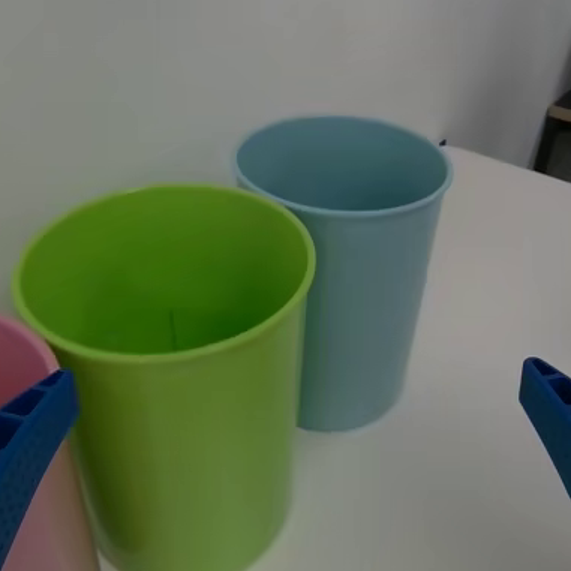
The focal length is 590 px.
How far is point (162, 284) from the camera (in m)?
0.43
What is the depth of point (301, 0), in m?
0.60
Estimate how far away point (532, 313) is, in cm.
63.4
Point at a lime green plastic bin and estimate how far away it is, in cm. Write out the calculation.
Location: (228, 298)
Edges: (135, 190), (260, 552)
Apparent size = sqrt((260 - 135)**2 + (552 - 190)**2) = 383 px
Real size ~ 26.1 cm
Depth = focal length * real size / apparent size = 590 * 26.1 / 383 = 40.2 cm
